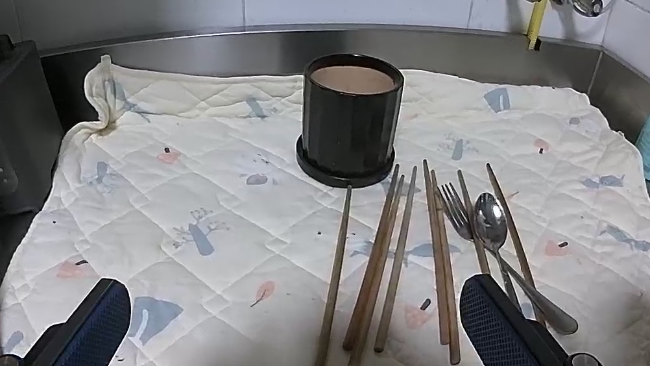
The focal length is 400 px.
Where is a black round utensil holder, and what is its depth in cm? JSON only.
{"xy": [348, 114], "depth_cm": 37.6}
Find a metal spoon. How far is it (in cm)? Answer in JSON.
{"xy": [492, 228], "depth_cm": 34.2}
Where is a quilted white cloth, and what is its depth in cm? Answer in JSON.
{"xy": [182, 196], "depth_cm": 40.6}
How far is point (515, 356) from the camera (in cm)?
7.4
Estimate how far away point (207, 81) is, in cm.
50.9
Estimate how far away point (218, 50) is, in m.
0.495
